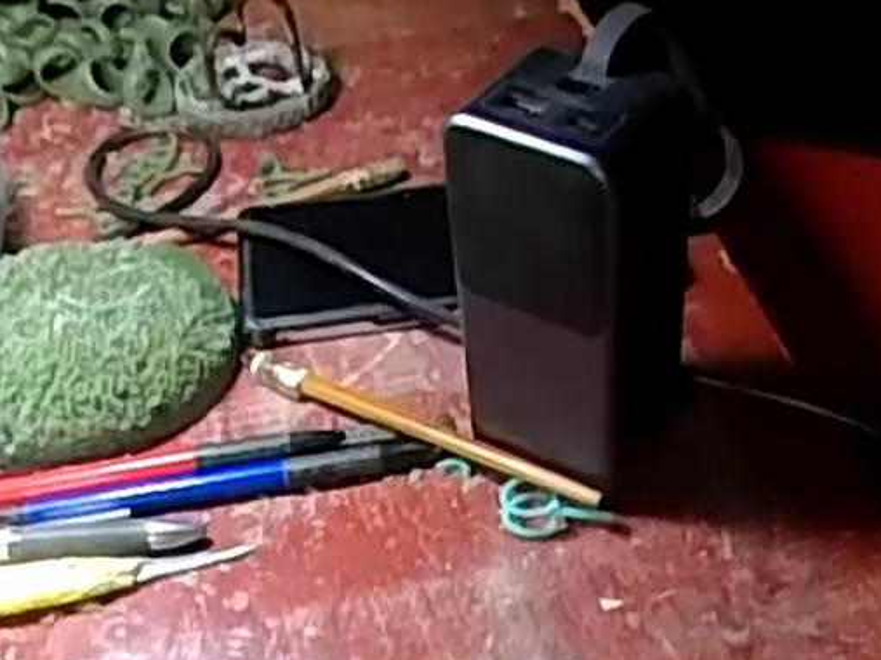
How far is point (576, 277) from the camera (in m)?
0.34
